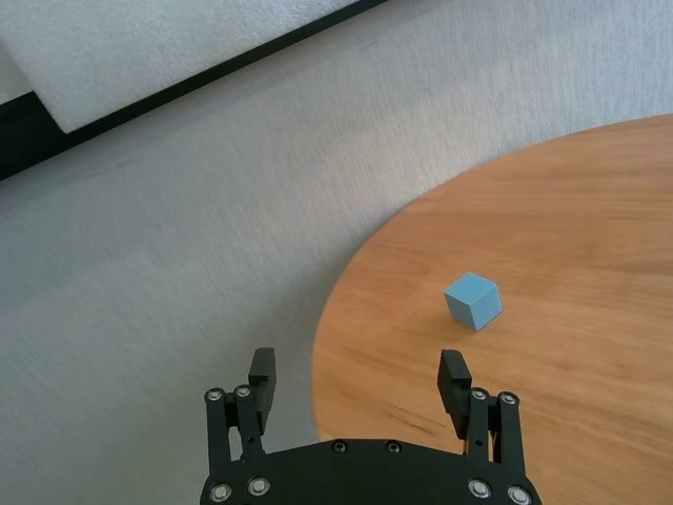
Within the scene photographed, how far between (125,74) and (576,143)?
1.717 feet

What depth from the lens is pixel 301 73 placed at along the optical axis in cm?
46.0

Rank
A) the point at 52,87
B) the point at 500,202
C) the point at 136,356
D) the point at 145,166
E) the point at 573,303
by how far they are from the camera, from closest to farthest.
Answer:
the point at 573,303 < the point at 52,87 < the point at 145,166 < the point at 500,202 < the point at 136,356

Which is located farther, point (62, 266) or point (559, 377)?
point (62, 266)

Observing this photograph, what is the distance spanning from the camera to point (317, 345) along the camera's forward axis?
39.7cm

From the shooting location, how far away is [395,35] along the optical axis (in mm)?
479

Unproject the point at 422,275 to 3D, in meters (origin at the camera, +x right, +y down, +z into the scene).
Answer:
(0.094, 0.019, 0.427)

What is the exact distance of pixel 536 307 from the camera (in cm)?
33.4

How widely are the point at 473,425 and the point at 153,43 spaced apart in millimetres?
403

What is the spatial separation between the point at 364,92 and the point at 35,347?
1.599 feet

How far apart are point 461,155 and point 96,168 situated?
1.482ft

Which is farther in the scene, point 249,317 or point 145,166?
point 249,317

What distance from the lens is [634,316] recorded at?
29.3 cm

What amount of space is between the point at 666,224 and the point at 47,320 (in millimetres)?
631

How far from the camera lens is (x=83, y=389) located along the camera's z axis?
0.512 m

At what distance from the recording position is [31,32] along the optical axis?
1.101 ft

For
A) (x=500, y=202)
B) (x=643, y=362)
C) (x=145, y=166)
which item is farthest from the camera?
(x=500, y=202)

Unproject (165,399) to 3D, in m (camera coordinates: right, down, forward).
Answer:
(-0.226, 0.194, 0.558)

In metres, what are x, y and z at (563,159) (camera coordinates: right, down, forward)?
(0.286, -0.120, 0.505)

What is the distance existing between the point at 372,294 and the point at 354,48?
0.280 metres

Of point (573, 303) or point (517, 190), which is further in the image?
point (517, 190)

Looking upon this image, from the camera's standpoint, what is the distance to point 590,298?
1.050ft

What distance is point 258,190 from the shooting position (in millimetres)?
495
